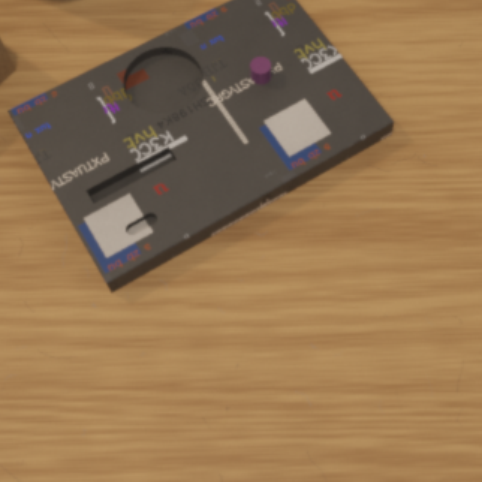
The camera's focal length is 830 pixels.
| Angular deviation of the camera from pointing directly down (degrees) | 23 |
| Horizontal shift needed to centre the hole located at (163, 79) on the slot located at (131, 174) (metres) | 0.050 |
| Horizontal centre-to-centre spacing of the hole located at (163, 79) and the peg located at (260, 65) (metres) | 0.045 |
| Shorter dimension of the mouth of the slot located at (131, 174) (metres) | 0.007 |
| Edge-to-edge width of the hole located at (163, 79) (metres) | 0.036 |
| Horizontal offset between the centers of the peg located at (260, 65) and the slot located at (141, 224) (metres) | 0.089 |
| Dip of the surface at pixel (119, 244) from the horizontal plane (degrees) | 0 |
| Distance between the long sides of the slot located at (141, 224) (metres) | 0.006 |
